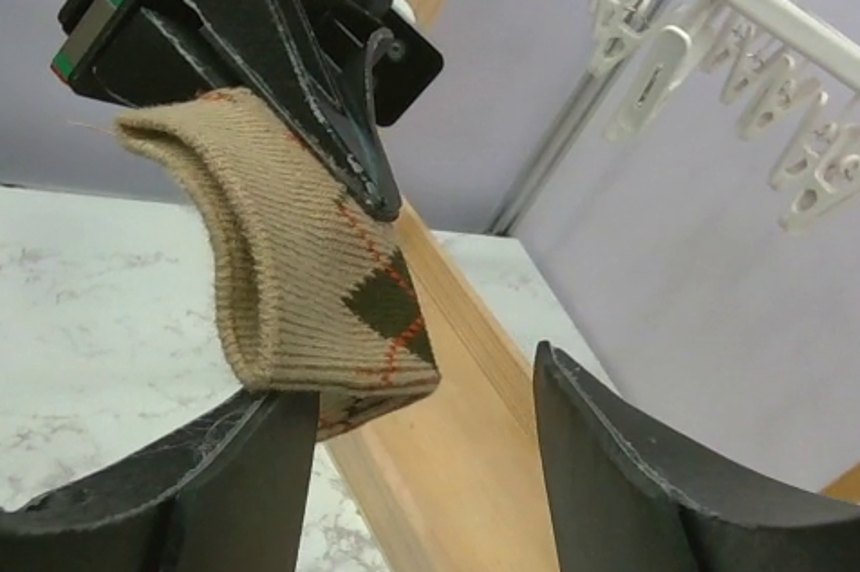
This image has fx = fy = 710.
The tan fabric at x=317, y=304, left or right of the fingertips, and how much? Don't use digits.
Left by two centimetres.

